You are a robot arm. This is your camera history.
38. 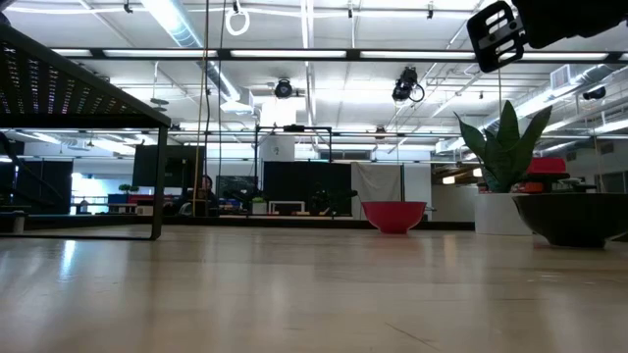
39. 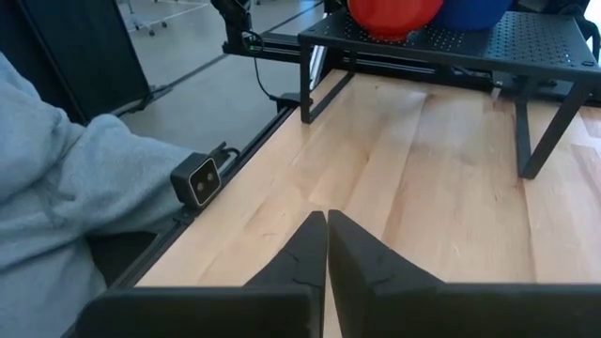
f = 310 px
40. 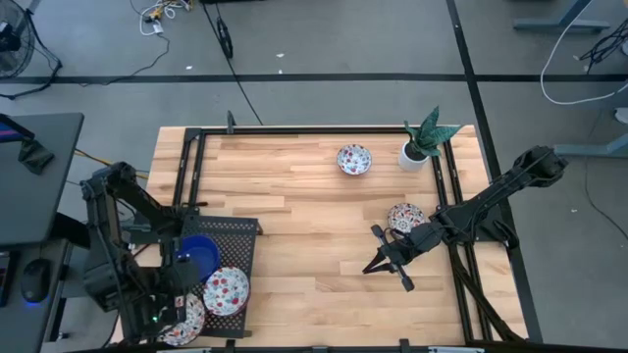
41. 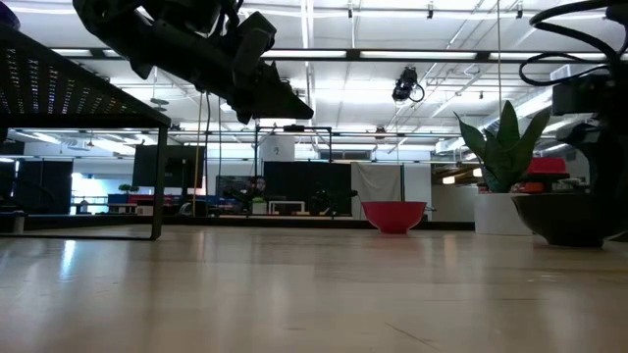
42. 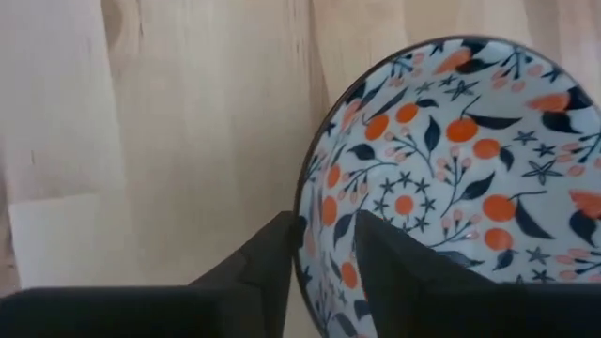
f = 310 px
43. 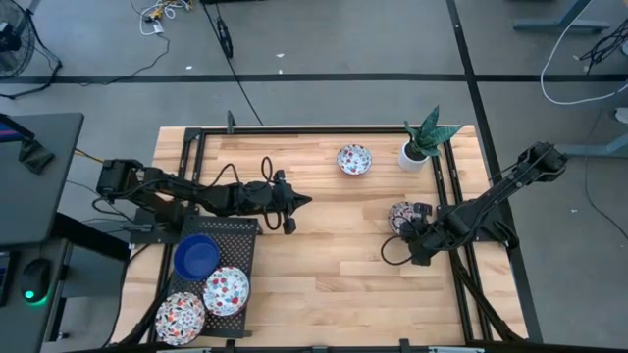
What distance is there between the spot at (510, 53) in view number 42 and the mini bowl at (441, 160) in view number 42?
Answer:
4.7 cm
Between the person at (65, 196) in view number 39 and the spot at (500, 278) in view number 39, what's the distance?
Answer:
62.4 cm
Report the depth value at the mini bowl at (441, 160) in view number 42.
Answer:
13.2 cm
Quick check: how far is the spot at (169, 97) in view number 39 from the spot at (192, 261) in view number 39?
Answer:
245.7 cm
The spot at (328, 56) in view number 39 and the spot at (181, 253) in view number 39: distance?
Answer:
48.3 cm
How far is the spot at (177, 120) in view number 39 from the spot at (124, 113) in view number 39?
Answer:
46.8 cm
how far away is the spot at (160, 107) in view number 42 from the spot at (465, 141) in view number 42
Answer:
13.2 cm
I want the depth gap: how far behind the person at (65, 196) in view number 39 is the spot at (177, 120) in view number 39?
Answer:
165.7 cm
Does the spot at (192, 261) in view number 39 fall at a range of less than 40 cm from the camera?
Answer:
yes
